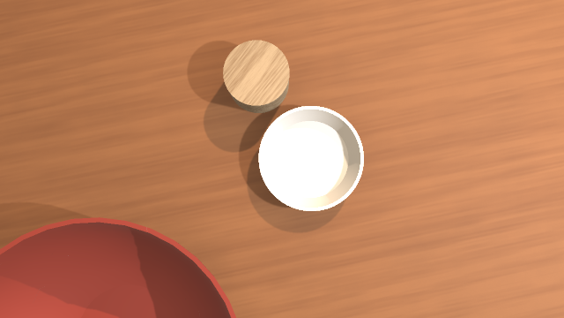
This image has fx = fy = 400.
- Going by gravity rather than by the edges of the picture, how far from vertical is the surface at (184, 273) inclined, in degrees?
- 44 deg
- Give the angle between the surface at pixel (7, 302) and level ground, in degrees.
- 55 deg
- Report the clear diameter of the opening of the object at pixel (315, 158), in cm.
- 7.6 cm
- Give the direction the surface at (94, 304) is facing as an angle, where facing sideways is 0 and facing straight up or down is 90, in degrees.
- 89 deg
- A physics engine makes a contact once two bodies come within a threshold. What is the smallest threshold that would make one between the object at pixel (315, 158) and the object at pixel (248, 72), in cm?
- 1.0 cm
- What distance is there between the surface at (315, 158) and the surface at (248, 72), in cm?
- 8.5 cm
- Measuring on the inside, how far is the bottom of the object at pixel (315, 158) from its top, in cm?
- 1.3 cm
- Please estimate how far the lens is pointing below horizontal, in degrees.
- 87 deg
